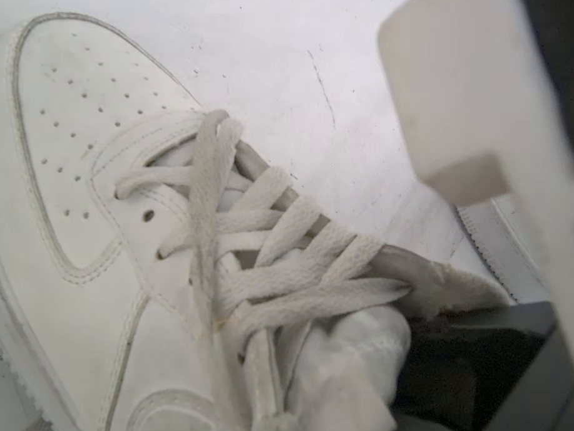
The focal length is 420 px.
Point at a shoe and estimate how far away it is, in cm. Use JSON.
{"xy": [197, 324], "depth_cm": 10.1}
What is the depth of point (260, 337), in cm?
8.8
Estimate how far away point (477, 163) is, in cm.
6.2
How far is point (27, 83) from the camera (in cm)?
14.2
